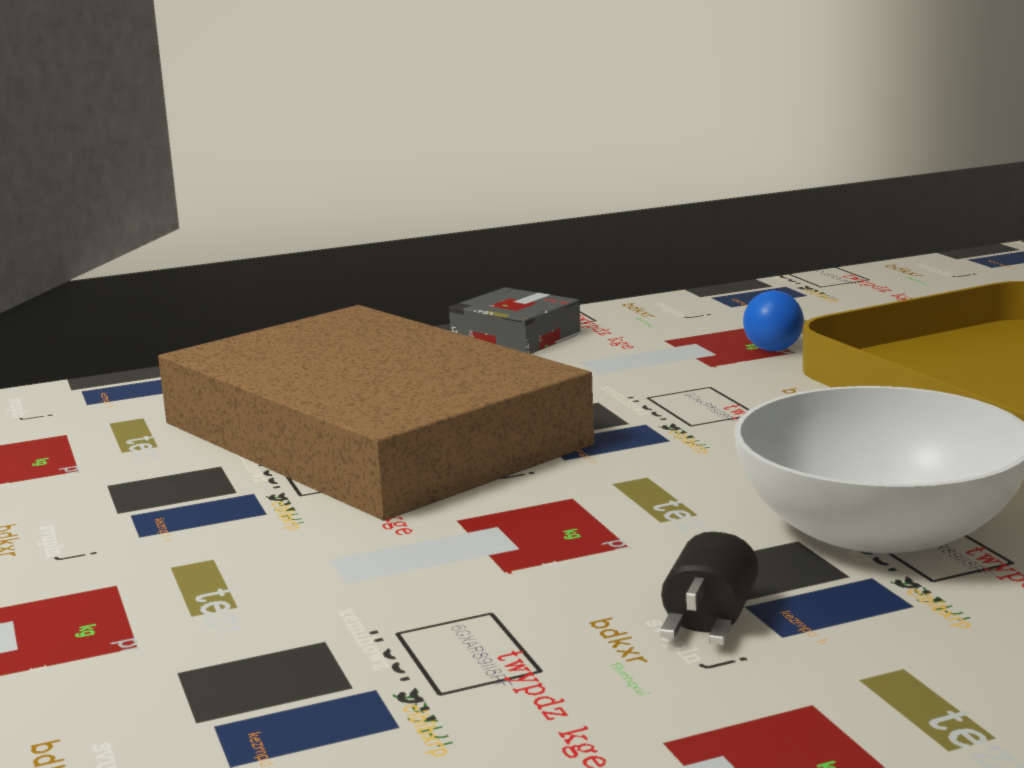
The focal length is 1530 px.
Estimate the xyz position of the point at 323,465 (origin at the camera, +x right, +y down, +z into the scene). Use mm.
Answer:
(-106, 46, 862)

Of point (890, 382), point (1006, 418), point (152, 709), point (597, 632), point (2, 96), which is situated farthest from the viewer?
point (2, 96)

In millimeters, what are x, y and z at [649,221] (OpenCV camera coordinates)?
(525, -620, 5852)

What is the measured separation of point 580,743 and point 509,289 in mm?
615

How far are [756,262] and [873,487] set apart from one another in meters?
4.525

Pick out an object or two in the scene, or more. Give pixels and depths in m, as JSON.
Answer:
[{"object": "charger", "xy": [709, 585], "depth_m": 0.681}, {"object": "bowl", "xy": [882, 454], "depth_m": 0.839}]

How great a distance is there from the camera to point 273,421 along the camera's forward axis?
89.3 centimetres

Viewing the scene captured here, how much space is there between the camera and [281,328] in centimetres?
103.2

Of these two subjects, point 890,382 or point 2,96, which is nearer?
point 890,382

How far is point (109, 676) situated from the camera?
2.220ft

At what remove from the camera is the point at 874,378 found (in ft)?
3.173

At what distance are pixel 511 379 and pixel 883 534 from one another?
0.261 meters

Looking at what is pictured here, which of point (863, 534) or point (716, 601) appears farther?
point (863, 534)

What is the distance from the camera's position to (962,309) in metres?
1.111

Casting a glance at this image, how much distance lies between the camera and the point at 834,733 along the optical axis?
0.606m

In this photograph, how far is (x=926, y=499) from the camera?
71.0 cm

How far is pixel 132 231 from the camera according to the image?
5754mm

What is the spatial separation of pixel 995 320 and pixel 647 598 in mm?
518
